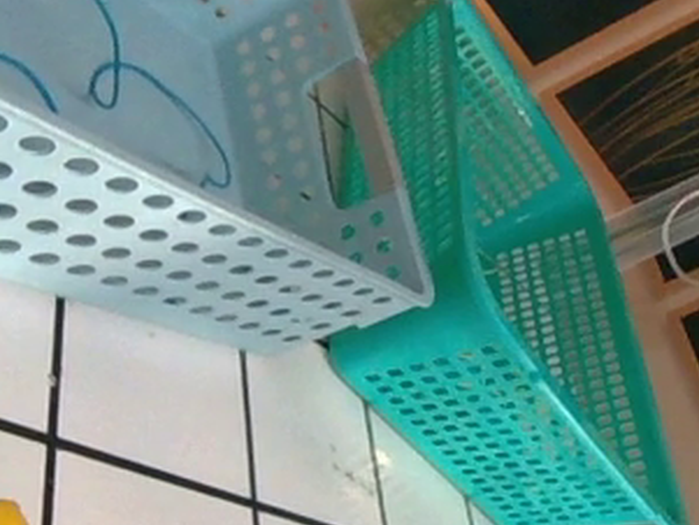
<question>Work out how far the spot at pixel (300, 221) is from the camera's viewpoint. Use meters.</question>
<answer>Approx. 0.45 m</answer>
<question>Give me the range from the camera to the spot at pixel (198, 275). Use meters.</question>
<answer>Approx. 0.34 m</answer>
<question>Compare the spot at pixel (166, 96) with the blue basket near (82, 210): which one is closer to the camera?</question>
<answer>The blue basket near (82, 210)</answer>
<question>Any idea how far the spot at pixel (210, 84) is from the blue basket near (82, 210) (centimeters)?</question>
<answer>Approx. 23 cm</answer>
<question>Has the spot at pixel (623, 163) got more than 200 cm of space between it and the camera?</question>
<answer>Nope</answer>
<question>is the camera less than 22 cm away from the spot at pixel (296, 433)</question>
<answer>Nope</answer>
